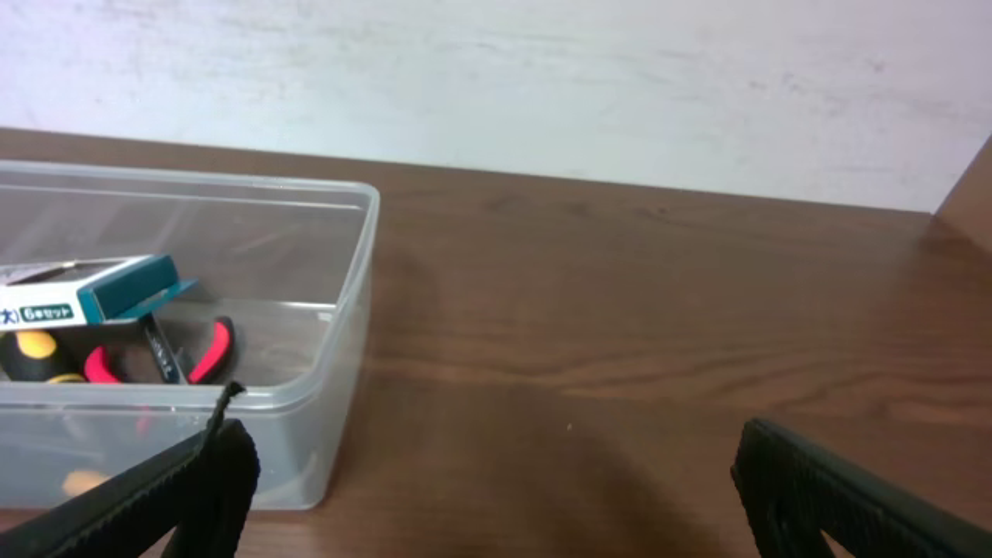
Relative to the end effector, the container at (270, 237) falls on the left.
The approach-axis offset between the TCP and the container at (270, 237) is 253 mm.
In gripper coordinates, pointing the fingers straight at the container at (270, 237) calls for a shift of 154 mm to the left and 48 mm down.
